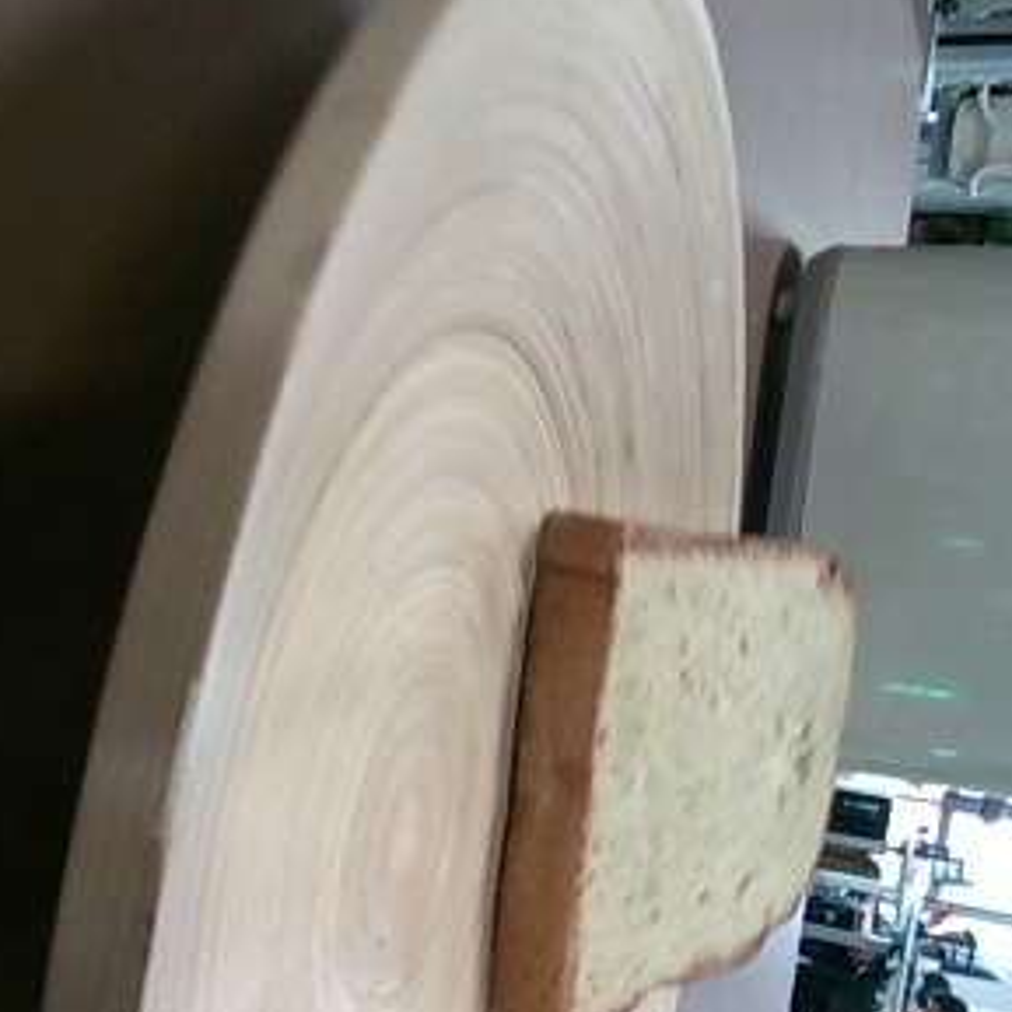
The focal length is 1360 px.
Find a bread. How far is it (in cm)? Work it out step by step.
Pixel: (681, 705)
Edge pixels: (646, 991), (703, 536)
Size in the image = √((703 − 646)² + (991 − 536)²) = 459 px
Real size ≈ 11.2 cm
Distance from the camera = focal length × real size / size in the image = 1360 × 11.2 / 459 = 33.2 cm
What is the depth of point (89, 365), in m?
0.161
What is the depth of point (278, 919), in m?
0.194
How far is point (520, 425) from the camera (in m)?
0.252
